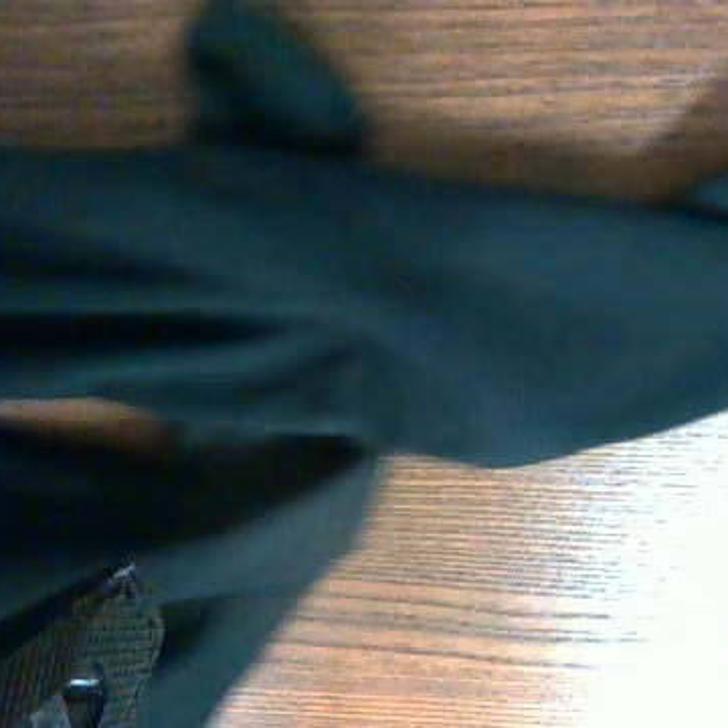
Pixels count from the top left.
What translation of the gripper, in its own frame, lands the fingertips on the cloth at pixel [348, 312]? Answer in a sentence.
The TCP reaches the cloth after a tool-frame translation of 3.0 centimetres to the left, 0.7 centimetres up and 10.1 centimetres forward.
